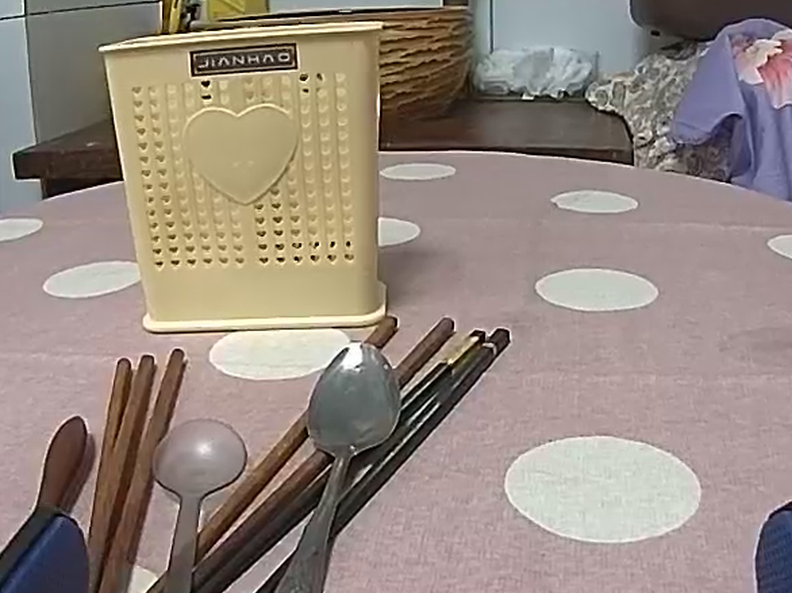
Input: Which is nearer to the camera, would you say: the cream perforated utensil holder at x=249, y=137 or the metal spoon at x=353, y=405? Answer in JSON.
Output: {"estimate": "metal spoon"}
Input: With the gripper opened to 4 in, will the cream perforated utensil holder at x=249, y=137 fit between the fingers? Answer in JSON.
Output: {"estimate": false}
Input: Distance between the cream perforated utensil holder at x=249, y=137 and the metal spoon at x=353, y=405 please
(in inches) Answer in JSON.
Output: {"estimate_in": 6.2}
